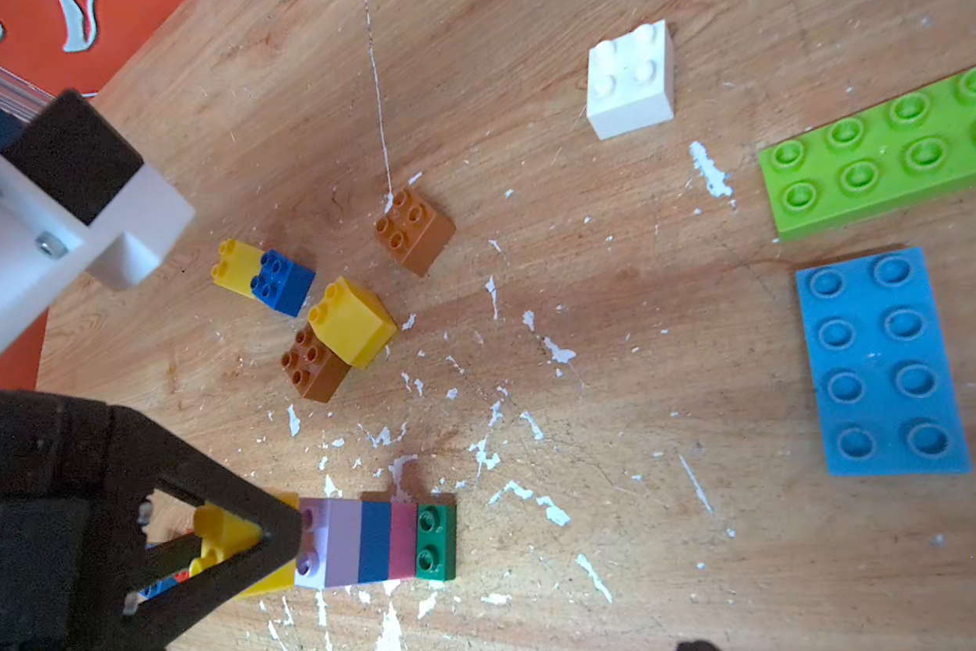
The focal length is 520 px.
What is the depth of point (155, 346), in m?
0.475
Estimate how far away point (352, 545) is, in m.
0.213
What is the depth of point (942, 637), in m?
0.148
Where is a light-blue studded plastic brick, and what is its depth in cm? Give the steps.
Location: (881, 371)
Endpoints: (859, 258), (901, 474)
Size in pixels = √((901 - 859)² + (474 - 258)²) = 220 px
Actual size ≈ 6.4 cm
Depth = focal length × actual size / size in pixels = 520 × 6.4 / 220 = 15.1 cm
